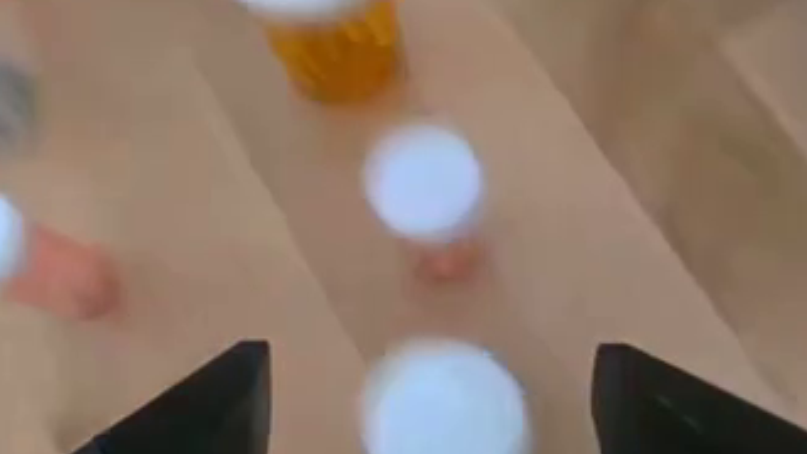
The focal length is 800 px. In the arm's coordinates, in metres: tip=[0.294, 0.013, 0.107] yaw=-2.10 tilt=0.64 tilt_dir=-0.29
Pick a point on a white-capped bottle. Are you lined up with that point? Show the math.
White-capped bottle: at (445, 425)
Where the gripper would land if it went straight down: (459, 408)
Offset right in the image ≈ -0.002 m
Offset up in the image ≈ -0.004 m
Image right, in the arm's axes = (cos(yaw), sin(yaw)) = (cos(-2.10), sin(-2.10)) = (-0.505, -0.863)
Image up, in the arm's axes = (-sin(yaw), cos(yaw)) = (0.863, -0.505)
Move = offset right * image right + offset up * image up = -0.002 * (-0.505, -0.863) + (-0.004) * (0.863, -0.505) = (-0.002, 0.004) m
Goal = tip + move = (0.294, 0.013) + (-0.002, 0.004) = (0.292, 0.017) m
Length of the move = sqrt((-0.002)^2 + 0.004^2) = 0.004 m
Lined up (within 0.02 m)? 0.004 < 0.02, so yes
